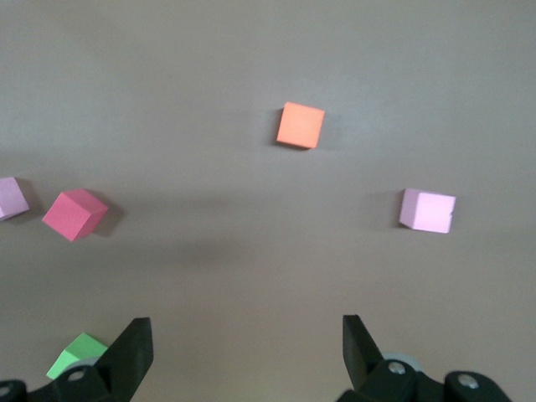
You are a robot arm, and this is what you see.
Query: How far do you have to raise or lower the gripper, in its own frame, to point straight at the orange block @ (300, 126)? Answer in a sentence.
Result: The gripper's vertical error to the orange block @ (300, 126), expressed in its own frame, is 138 mm up.
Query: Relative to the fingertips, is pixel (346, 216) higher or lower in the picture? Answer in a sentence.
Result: In the picture, pixel (346, 216) appears higher than the fingertips.
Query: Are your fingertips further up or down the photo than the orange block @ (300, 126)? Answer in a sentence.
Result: In the photo, the fingertips appear further down.
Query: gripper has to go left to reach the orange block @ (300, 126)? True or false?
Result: False.
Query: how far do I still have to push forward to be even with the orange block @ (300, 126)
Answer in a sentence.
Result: Along where the gripper points, the separation between its tips and the orange block @ (300, 126) is 362 mm.
